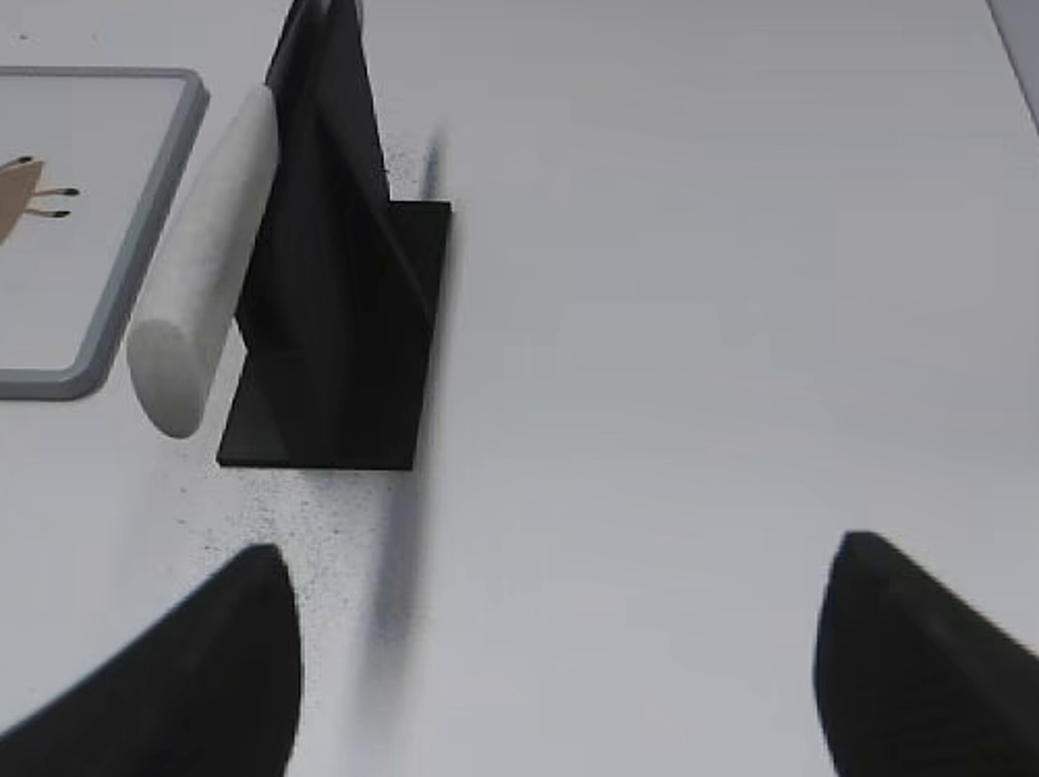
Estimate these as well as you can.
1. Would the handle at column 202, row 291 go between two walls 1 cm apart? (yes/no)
no
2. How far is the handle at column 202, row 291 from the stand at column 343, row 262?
Measured point to point, the handle at column 202, row 291 and the stand at column 343, row 262 are 13.9 cm apart.
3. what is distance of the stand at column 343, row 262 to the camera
Judging by eye, the stand at column 343, row 262 is 40.8 cm from the camera.
